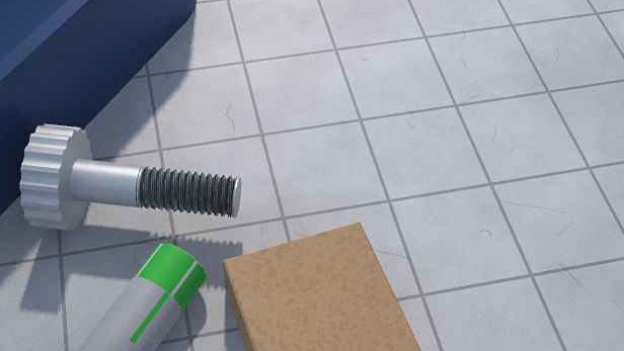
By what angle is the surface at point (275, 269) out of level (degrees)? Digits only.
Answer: 0
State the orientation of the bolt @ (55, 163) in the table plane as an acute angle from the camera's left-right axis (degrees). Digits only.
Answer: 5
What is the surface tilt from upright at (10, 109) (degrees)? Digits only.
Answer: 0
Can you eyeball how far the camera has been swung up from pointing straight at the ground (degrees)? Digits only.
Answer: 37
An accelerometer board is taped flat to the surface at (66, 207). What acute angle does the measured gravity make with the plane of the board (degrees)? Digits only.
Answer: 0
